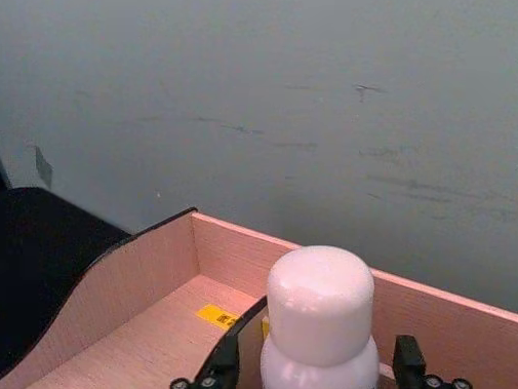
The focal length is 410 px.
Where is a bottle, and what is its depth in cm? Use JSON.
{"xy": [318, 356], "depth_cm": 12.9}
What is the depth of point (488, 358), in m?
0.204
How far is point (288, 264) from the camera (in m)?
0.136
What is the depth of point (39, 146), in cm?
65.8
